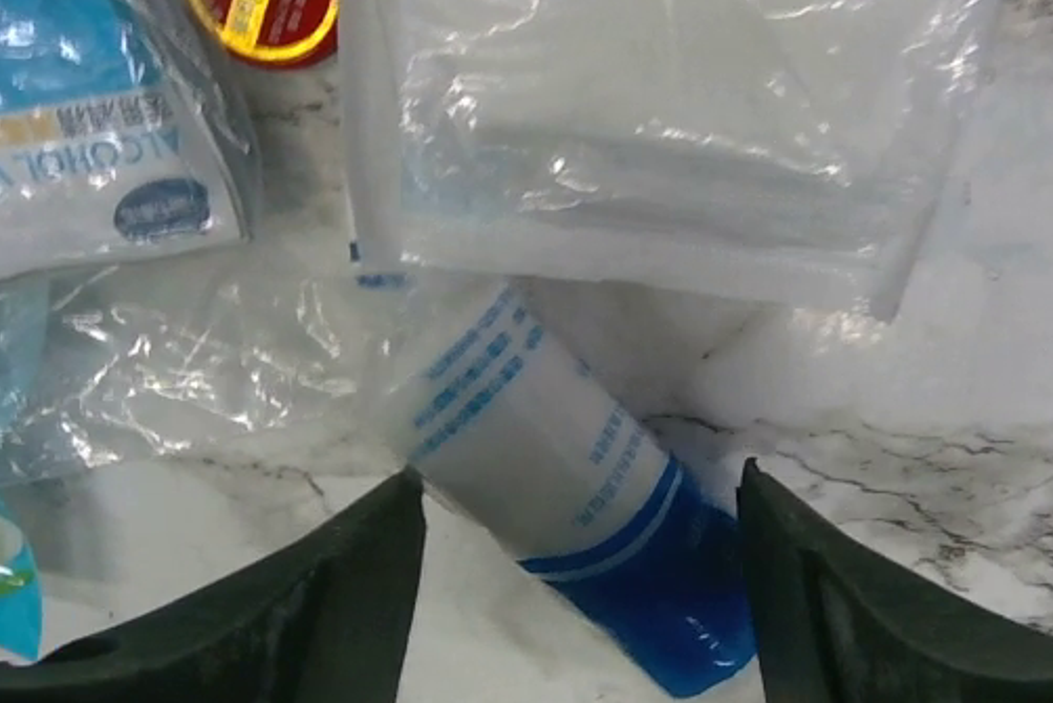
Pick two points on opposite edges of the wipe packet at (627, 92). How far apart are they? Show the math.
Real size ≈ 9.4 cm
Opposite edges: (345, 92), (970, 92)
Apparent size = 970 - 345 = 625 px
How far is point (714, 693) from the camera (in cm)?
19.3
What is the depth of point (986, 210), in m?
0.14
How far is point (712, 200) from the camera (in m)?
0.13
